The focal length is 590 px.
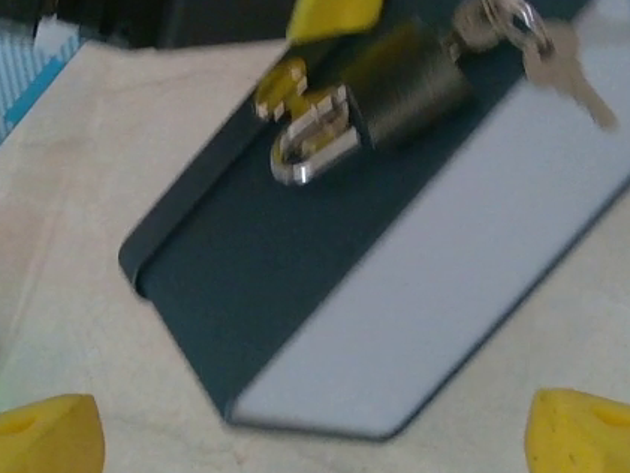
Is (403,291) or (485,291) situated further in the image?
(485,291)

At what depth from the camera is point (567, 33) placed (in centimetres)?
14.4

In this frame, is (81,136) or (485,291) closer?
(485,291)

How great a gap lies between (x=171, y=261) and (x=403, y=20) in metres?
0.105

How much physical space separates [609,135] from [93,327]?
1.089 feet

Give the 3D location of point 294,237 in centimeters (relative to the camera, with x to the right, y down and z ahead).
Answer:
(-0.6, 0.0, 16.9)

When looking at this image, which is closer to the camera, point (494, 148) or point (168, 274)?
point (494, 148)

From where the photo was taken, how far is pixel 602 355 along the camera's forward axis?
9.13 inches

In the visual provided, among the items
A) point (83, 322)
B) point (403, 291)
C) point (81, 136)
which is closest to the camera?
point (403, 291)

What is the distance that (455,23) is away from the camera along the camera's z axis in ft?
0.506

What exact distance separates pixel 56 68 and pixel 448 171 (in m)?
0.578

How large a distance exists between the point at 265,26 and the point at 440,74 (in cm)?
5.0

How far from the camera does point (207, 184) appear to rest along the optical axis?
0.623 ft

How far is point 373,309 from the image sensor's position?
0.582ft

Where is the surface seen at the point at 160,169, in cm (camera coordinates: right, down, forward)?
(-11.1, -4.8, 41.8)

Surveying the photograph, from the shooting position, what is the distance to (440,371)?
242 millimetres

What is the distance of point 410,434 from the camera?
26.1 cm

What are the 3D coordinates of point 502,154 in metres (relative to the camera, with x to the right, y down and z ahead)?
(0.053, -0.023, 0.166)

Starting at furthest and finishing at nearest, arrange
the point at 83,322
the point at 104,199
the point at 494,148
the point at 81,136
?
1. the point at 81,136
2. the point at 104,199
3. the point at 83,322
4. the point at 494,148

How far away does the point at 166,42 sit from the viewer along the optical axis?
154 millimetres

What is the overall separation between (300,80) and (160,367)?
0.752 feet

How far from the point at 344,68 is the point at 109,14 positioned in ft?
0.218

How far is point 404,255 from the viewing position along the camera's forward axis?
169 mm
